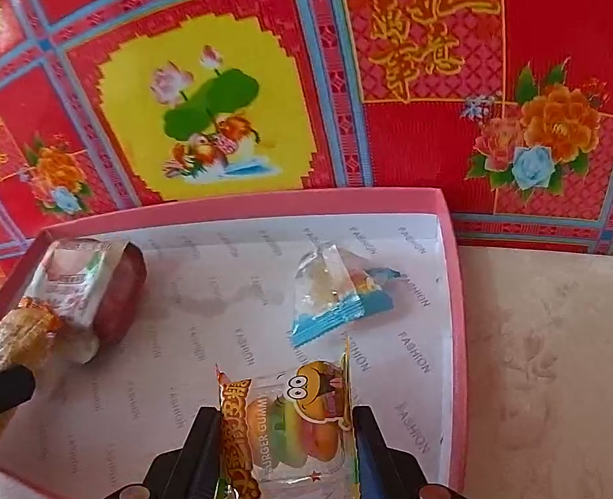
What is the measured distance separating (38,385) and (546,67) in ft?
0.951

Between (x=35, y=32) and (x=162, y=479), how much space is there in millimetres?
228

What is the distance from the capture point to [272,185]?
8.64 inches

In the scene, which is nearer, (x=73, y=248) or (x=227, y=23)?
(x=227, y=23)

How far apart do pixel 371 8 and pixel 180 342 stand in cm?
17.9

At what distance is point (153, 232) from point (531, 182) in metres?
0.223

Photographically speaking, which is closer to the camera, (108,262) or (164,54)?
(164,54)

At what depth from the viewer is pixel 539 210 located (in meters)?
0.190

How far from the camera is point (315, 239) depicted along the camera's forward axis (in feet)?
0.750

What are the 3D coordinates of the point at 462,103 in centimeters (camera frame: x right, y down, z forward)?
(6.9, -6.6, 16.5)

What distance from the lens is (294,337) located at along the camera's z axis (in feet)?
0.531

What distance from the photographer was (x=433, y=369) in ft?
0.521

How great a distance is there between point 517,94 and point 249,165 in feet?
0.454

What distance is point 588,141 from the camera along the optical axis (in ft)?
0.510

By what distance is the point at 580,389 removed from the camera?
0.139 metres

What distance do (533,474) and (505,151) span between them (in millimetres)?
141

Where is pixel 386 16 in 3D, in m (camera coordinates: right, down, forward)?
(0.033, -0.096, 0.145)

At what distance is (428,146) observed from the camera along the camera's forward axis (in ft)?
0.603

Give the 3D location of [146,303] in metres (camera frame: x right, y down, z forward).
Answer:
(-0.093, 0.030, 0.222)

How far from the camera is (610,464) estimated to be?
0.366ft
